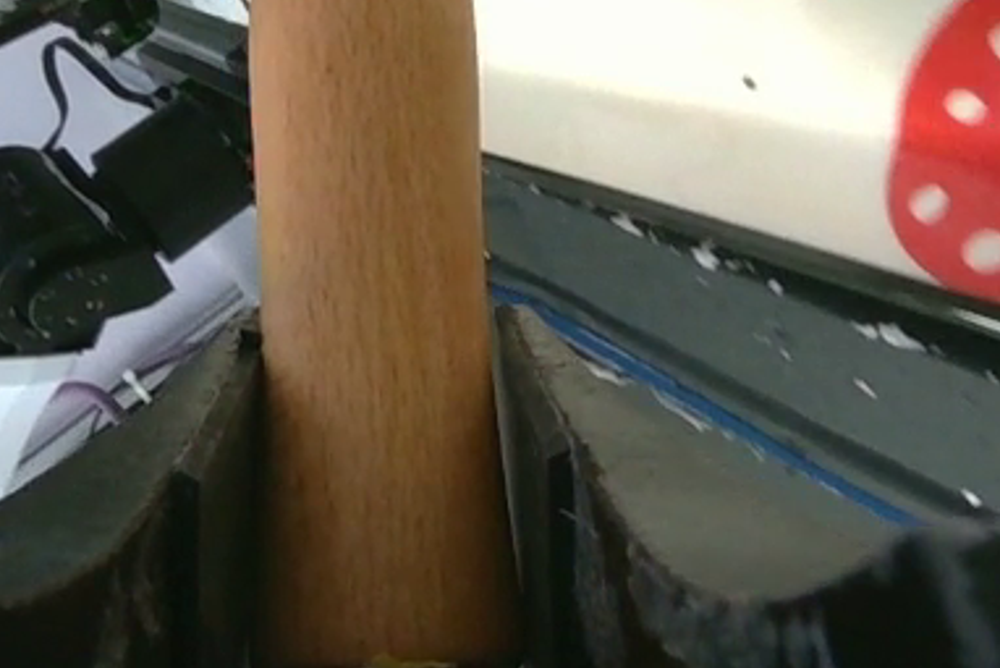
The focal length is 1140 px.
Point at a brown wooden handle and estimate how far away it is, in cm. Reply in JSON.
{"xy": [391, 577], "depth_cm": 10.7}
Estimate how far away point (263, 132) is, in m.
0.133
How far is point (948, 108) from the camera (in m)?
0.161
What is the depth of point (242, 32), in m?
0.430
